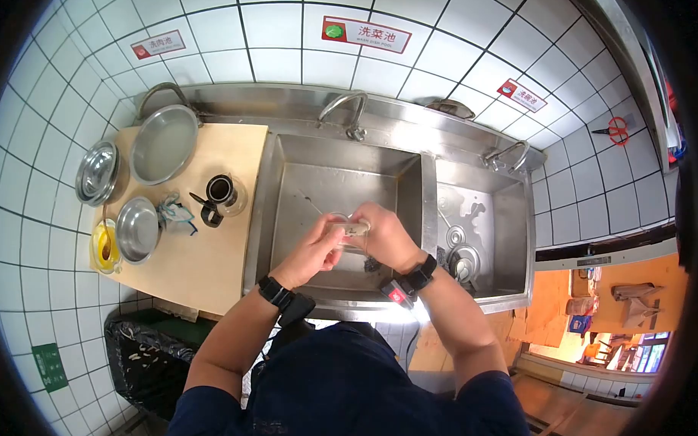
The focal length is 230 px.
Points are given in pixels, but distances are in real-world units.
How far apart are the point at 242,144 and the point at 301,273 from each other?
497 millimetres

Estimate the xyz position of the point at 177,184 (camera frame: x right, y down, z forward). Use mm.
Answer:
(-551, -105, 600)

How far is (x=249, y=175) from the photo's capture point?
63.4 centimetres

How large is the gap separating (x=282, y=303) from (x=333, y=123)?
1.953ft

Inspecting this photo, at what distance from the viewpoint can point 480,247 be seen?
39.06 inches

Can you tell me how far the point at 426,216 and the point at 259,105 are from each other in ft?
2.232

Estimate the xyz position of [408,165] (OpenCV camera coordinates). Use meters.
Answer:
(0.231, -0.203, 0.875)

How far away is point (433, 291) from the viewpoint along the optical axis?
1.142 feet

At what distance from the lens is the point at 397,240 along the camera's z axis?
369 millimetres

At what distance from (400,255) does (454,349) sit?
0.203 metres

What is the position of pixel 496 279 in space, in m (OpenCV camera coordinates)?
(0.721, 0.301, 0.950)

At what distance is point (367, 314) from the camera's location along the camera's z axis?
1.449 metres

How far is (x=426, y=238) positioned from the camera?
0.716 metres

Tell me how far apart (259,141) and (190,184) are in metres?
0.266

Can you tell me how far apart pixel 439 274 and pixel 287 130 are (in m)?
0.628

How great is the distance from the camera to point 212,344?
0.295m

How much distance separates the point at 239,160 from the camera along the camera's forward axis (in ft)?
2.091

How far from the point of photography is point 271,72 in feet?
1.924
